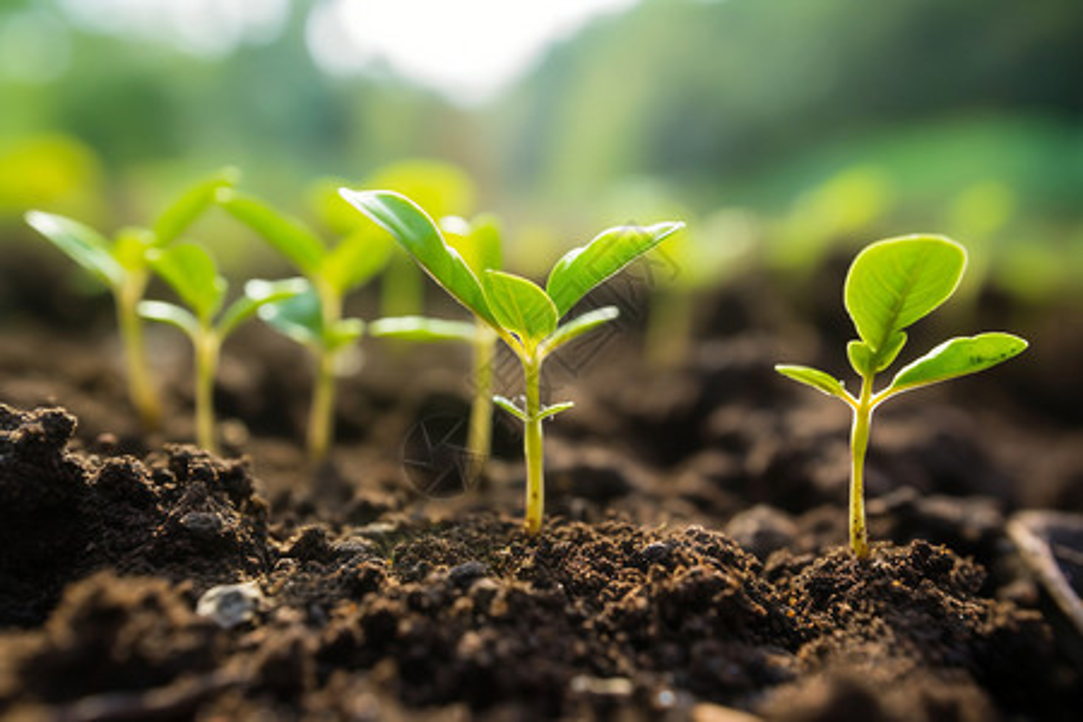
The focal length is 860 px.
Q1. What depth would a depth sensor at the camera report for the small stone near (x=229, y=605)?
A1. 15 cm

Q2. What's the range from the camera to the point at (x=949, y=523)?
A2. 22 cm

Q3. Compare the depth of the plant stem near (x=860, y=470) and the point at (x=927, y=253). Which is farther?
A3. the plant stem near (x=860, y=470)

